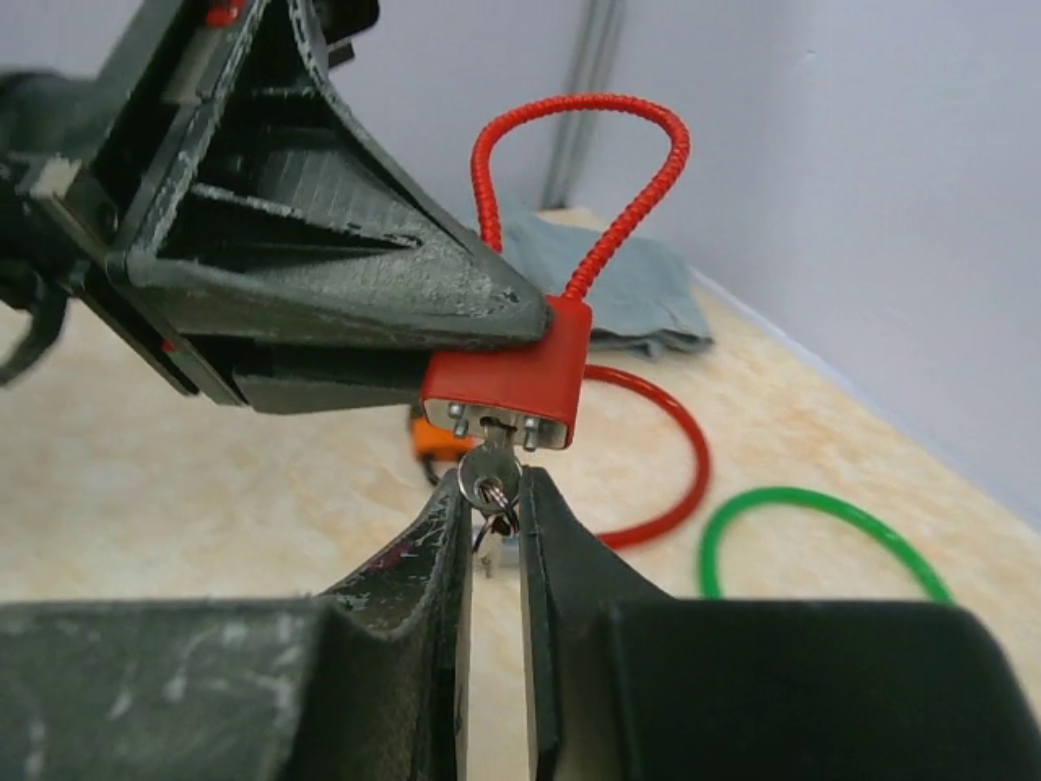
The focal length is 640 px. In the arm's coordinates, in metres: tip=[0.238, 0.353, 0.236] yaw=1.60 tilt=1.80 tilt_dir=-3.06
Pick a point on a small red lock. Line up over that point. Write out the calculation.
Small red lock: pixel (522, 391)
Going straight down, the gripper lands at: (504, 482)
Error right in the picture ≈ -0.001 m
Error up in the picture ≈ -0.001 m
Picture right, in the arm's axes = (cos(yaw), sin(yaw)) = (cos(1.60), sin(1.60)) = (-0.029, 1.000)
Picture up, in the arm's axes = (-sin(yaw), cos(yaw)) = (-1.000, -0.029)
Move = error right * picture right + error up * picture up = -0.001 * (-0.029, 1.000) + (-0.001) * (-1.000, -0.029) = (0.001, -0.001) m
Target = tip + move = (0.238, 0.353) + (0.001, -0.001) = (0.239, 0.352) m
Length of the move = sqrt(0.001^2 + (-0.001)^2) = 0.001 m
Already lined up (within 0.02 m)? 0.001 < 0.02, so yes
